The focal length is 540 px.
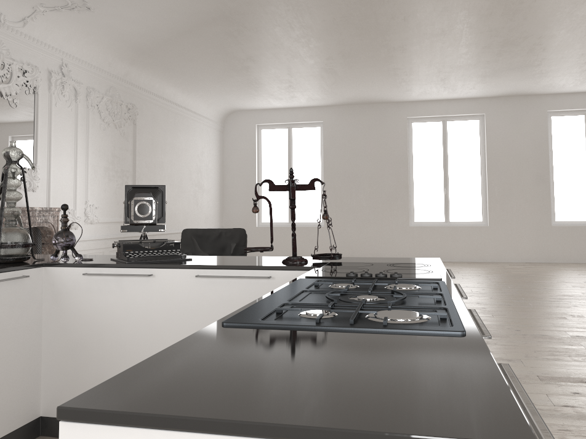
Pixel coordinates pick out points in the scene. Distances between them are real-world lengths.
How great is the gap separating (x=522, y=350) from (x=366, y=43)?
5.51 m

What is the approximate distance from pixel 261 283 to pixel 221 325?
140 cm

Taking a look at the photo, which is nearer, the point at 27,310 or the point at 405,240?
the point at 27,310

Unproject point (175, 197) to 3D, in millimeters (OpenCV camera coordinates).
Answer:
(-2436, -455, 11230)

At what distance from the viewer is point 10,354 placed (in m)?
2.66

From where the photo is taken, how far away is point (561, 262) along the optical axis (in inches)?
482

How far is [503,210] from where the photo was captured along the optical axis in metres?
12.5

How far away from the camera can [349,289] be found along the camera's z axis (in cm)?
177

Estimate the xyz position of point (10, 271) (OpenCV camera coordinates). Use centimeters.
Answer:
(-137, 25, 265)

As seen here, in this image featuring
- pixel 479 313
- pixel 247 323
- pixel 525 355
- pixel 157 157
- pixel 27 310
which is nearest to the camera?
pixel 247 323

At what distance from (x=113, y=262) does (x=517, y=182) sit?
1140 cm

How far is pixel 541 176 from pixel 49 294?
11.8 meters

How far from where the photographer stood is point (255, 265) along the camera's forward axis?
8.67 ft

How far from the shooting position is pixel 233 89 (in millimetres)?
11481

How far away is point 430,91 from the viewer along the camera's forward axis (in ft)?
39.0

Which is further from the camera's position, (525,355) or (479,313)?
(479,313)

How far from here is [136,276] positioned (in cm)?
276

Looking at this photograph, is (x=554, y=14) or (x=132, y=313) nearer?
(x=132, y=313)

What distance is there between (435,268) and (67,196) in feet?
21.8

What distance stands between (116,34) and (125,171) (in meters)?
2.40

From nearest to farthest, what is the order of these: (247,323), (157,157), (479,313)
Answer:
1. (247,323)
2. (479,313)
3. (157,157)

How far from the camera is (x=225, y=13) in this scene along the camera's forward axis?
7.07 metres

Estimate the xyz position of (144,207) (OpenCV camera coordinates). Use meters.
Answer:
(-1.77, -0.15, 6.52)
